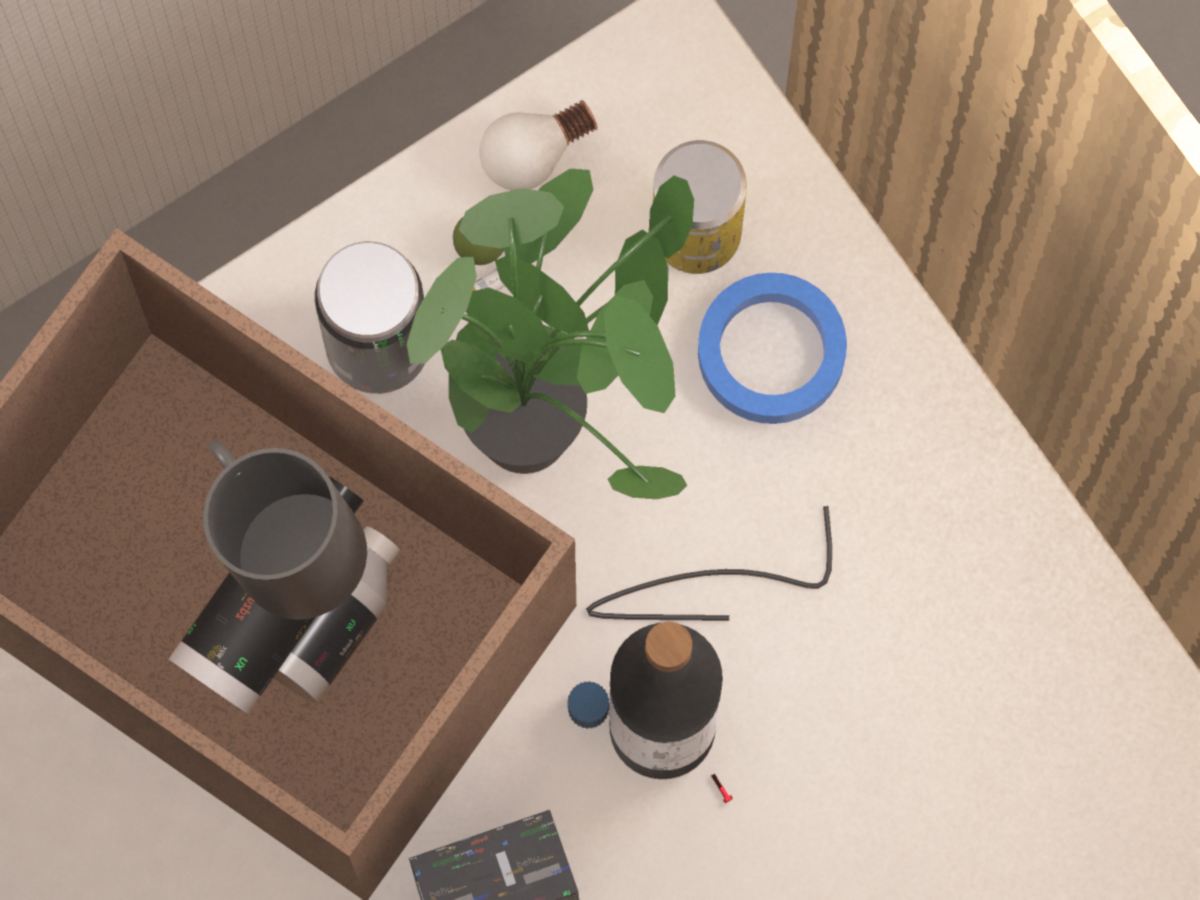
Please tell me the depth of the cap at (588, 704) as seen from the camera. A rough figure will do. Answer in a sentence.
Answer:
I'd say 3.1 m.
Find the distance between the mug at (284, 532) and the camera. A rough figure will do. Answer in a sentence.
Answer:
That's 3.0 m.
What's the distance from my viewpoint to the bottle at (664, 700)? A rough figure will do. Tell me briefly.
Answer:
About 2.9 m.
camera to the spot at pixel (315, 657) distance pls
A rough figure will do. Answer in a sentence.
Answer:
The depth is 3.1 m.
